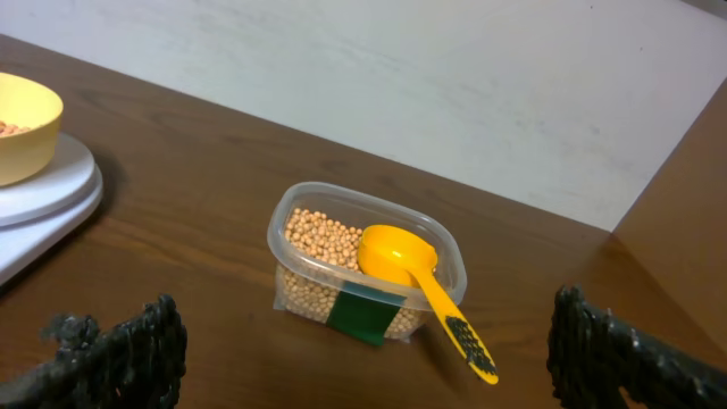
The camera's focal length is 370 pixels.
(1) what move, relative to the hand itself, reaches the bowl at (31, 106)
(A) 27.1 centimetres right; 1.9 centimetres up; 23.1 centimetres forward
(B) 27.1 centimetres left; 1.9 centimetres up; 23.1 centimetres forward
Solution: B
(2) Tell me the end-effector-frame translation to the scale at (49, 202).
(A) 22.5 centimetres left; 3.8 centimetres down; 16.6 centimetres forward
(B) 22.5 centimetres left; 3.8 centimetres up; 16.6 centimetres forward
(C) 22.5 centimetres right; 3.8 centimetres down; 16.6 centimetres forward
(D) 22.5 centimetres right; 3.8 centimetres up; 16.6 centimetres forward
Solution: A
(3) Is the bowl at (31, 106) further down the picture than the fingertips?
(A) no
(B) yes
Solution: A
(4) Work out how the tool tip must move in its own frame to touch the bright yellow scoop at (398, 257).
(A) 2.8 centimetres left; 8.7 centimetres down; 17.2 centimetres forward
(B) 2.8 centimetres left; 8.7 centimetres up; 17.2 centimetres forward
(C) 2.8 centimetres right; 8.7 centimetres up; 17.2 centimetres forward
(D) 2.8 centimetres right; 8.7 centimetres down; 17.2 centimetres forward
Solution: D
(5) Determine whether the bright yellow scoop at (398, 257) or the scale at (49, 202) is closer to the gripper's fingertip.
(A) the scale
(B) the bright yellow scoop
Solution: B
